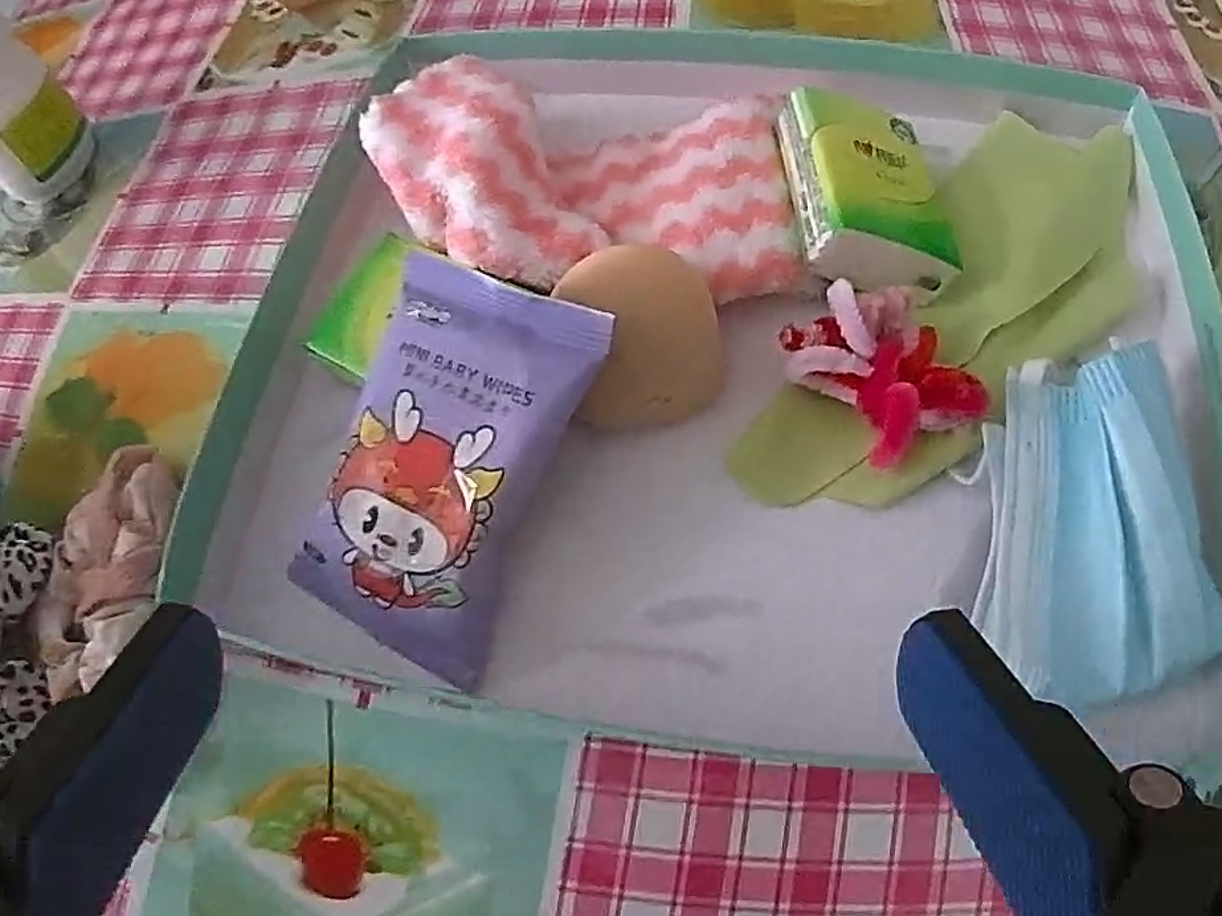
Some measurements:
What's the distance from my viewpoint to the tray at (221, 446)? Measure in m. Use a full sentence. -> From where the picture was taken, the tray at (221, 446) is about 0.226m away.
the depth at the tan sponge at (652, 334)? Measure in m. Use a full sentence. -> The distance between the lens and the tan sponge at (652, 334) is 0.211m.
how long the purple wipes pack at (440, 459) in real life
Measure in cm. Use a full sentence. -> End to end, the purple wipes pack at (440, 459) spans about 9.9cm.
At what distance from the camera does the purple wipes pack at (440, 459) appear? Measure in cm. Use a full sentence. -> The camera sees the purple wipes pack at (440, 459) at a depth of 20.0cm.
